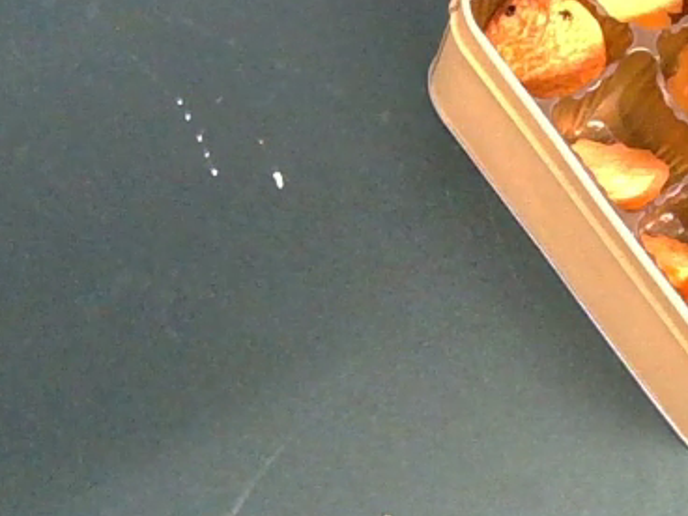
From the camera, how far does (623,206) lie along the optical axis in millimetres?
248

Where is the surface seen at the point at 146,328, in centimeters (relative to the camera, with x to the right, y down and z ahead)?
(-6.0, 2.2, 26.7)

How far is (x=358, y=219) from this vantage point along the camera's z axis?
0.28 metres

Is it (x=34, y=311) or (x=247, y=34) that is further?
(x=247, y=34)

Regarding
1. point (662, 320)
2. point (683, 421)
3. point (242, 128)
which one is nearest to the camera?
point (662, 320)

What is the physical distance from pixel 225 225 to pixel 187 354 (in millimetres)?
43

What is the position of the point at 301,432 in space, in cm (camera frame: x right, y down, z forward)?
(-1.2, 5.5, 26.1)

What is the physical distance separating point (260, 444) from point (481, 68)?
0.437ft

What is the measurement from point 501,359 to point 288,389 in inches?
2.78

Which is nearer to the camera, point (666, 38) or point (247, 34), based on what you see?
point (666, 38)

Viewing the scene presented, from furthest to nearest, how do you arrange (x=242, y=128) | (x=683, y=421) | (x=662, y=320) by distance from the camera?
(x=242, y=128) → (x=683, y=421) → (x=662, y=320)

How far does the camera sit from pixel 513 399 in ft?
0.87

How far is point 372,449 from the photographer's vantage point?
0.26 metres

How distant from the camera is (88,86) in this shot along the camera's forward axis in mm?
285

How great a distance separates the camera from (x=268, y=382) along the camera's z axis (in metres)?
0.26

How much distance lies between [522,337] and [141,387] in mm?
123

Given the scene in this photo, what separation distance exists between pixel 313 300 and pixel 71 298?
0.07m

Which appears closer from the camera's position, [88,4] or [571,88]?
[571,88]

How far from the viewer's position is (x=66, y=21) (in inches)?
11.43

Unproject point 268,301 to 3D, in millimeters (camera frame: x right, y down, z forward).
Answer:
(-23, 14, 271)

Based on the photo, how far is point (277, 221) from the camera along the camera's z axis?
27.7cm

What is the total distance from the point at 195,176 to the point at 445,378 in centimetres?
10.5

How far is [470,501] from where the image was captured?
0.845 ft
